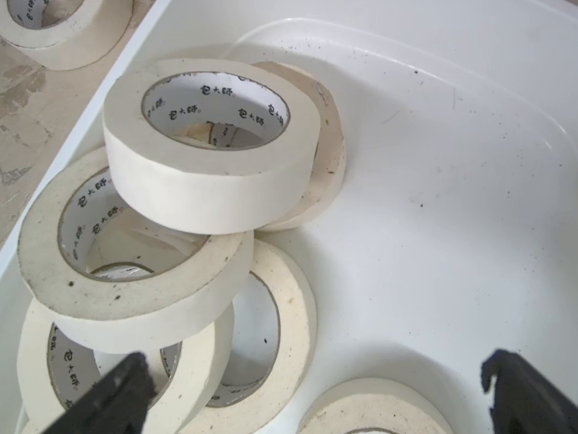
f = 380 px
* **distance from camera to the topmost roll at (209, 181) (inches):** 7
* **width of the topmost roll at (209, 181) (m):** 0.10
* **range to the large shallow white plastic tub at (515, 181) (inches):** 11
